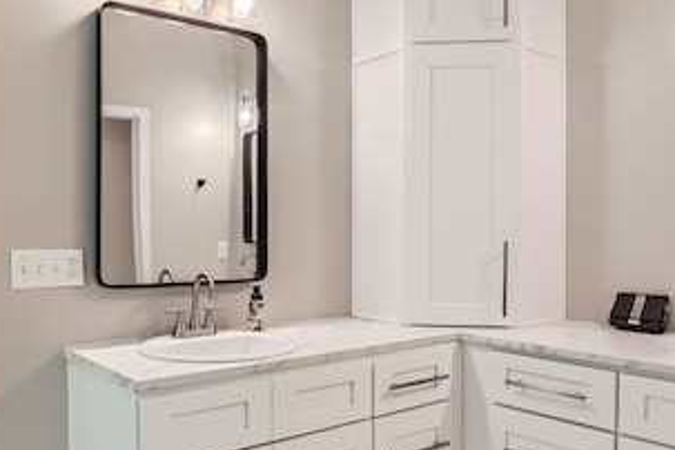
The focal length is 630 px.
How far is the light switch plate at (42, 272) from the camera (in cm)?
190.5
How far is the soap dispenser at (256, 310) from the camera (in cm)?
230.9
